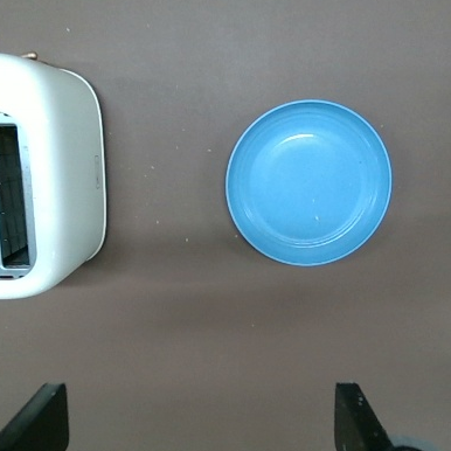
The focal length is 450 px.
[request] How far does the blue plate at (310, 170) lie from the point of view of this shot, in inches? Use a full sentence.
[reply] The blue plate at (310, 170) is at a depth of 21.7 inches.
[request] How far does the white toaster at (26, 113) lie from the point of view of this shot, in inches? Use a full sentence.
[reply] The white toaster at (26, 113) is at a depth of 15.2 inches.
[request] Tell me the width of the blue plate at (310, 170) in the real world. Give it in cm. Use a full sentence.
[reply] In reality, the blue plate at (310, 170) is 19.7 centimeters wide.
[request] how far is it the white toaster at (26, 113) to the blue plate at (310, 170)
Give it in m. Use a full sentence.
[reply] The straight-line distance between the white toaster at (26, 113) and the blue plate at (310, 170) is 0.319 meters.
